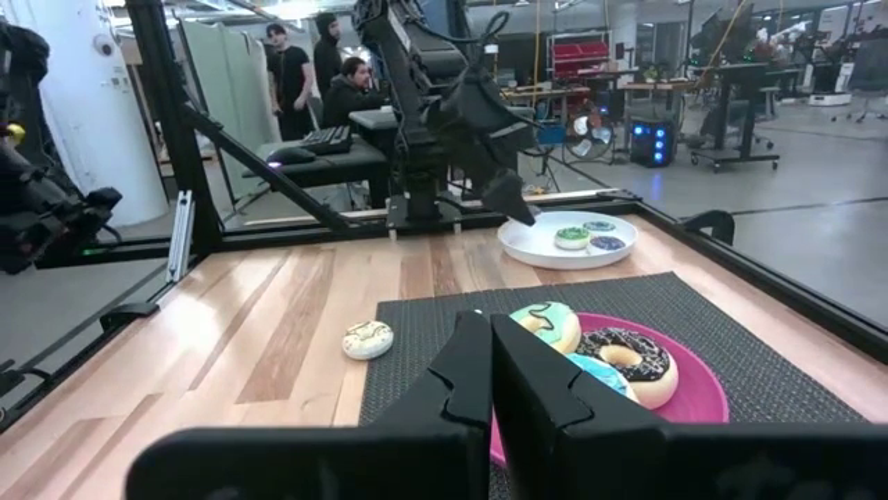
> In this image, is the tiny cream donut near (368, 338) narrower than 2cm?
no
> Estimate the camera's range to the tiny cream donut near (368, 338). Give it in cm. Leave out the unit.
43.0
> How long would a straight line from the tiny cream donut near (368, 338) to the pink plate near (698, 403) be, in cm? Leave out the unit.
27.7
